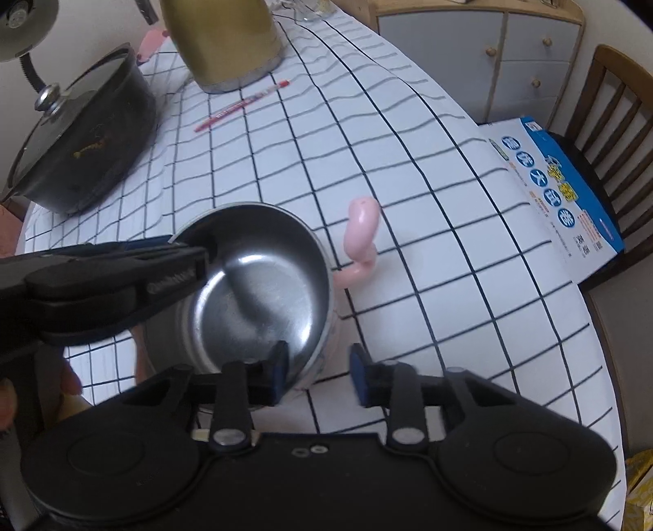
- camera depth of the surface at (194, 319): 18.2 centimeters.
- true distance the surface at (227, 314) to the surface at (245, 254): 3.9 centimeters.
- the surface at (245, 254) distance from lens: 18.3 centimeters.
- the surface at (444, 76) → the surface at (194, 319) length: 60.9 centimeters.
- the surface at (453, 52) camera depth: 41.7 centimeters.
